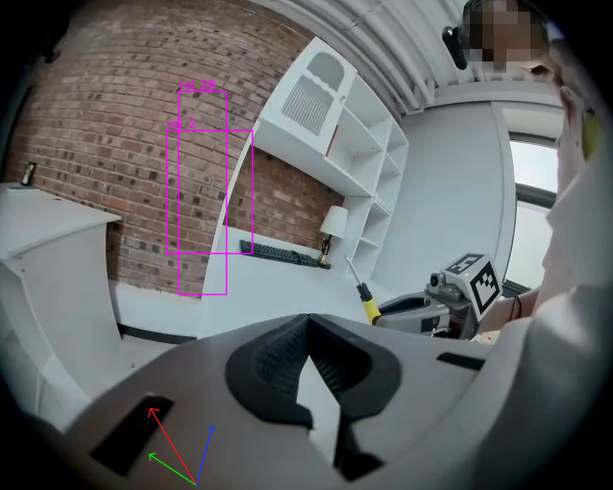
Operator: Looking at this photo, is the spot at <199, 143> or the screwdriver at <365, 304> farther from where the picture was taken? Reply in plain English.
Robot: The spot at <199, 143>, I'd say.
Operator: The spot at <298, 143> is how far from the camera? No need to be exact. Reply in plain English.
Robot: About 510 mm.
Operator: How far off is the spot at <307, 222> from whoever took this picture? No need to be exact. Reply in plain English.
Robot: That's 970 mm.
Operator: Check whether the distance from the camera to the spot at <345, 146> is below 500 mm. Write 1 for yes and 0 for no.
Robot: 0
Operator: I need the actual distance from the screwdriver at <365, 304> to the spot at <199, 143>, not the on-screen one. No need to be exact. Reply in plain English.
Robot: It comes to 907 mm.
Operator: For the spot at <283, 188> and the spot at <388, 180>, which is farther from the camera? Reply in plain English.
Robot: I think the spot at <388, 180>.
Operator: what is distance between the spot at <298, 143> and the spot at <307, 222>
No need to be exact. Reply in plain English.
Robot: Around 527 mm.
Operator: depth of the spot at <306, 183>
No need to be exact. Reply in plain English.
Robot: Depth: 882 mm.
